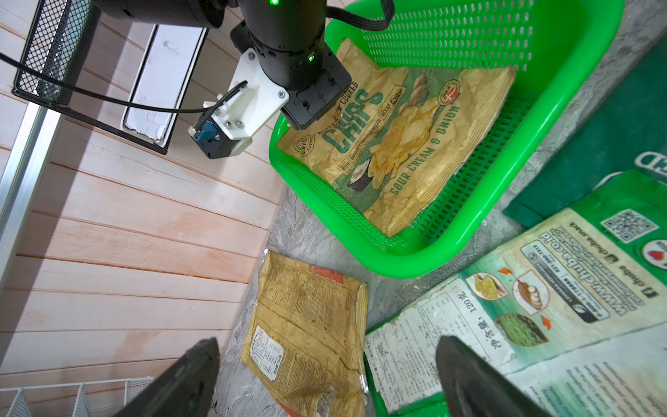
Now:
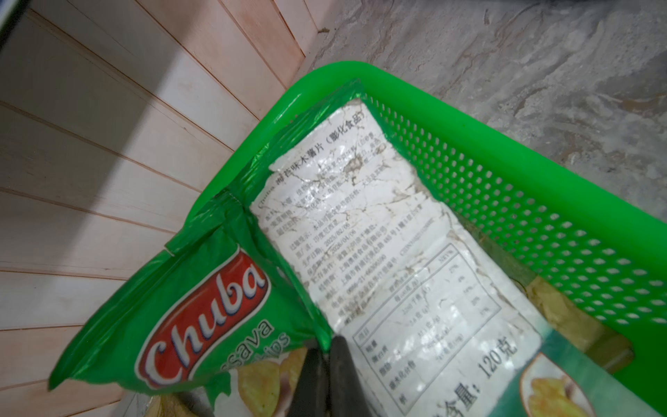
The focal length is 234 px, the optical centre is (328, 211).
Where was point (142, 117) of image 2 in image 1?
hidden
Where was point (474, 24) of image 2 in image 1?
out of view
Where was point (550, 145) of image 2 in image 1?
out of view
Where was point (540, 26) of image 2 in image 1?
out of view
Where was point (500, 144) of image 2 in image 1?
out of view
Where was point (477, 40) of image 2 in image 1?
out of view
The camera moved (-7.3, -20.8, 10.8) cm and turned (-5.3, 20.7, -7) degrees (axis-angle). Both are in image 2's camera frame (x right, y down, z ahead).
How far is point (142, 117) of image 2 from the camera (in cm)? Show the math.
Match in image 1: hidden, so can't triangulate
Depth ≈ 25.7 cm
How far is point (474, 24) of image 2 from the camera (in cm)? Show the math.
Match in image 1: out of view, so can't triangulate
Depth ≈ 27.7 cm
